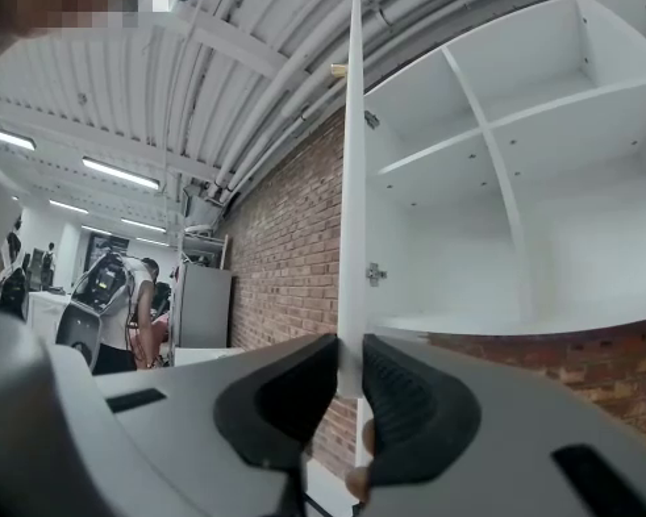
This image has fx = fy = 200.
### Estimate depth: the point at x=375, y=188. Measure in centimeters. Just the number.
45.3

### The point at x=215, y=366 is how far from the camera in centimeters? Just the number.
7.4

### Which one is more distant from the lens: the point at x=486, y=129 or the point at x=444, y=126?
point at x=444, y=126

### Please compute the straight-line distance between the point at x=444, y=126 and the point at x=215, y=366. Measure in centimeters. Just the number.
77.8

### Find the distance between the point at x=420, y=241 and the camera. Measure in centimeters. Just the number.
54.2

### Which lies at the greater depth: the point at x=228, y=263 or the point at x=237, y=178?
point at x=228, y=263

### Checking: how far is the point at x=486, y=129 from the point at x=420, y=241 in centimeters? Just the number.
36.1

